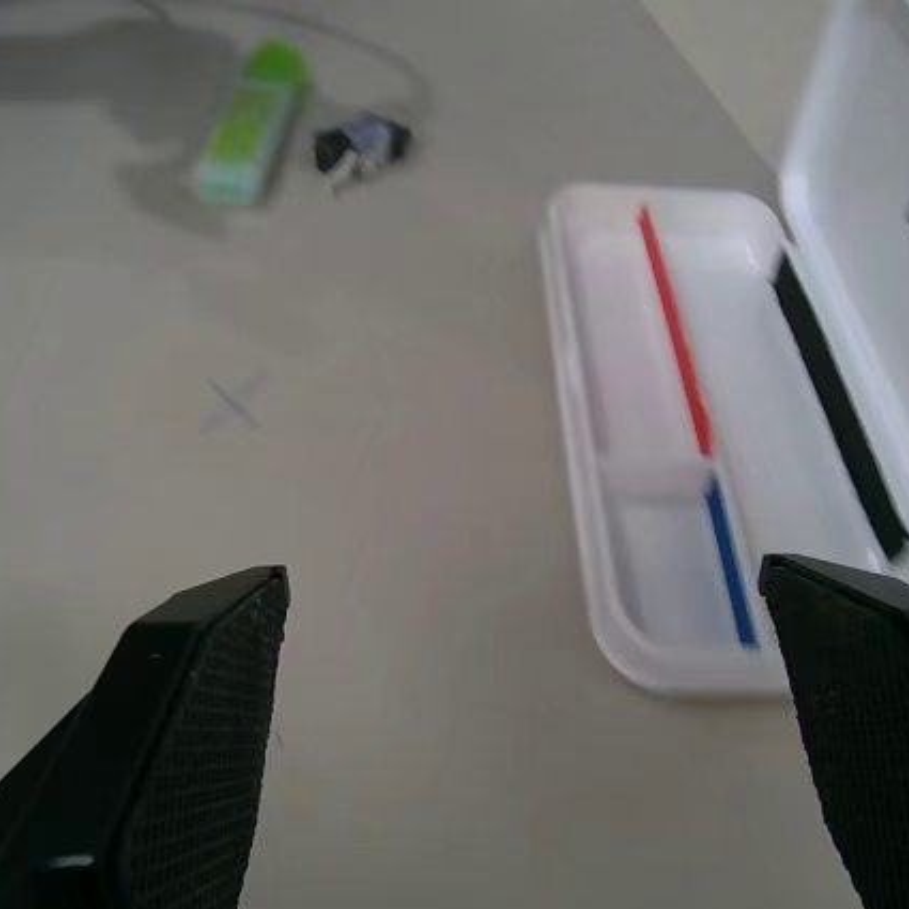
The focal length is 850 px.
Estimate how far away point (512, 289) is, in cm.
32.0
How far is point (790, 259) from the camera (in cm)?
34.0
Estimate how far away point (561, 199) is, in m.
0.350
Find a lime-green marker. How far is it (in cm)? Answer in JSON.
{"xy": [232, 172], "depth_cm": 33.4}
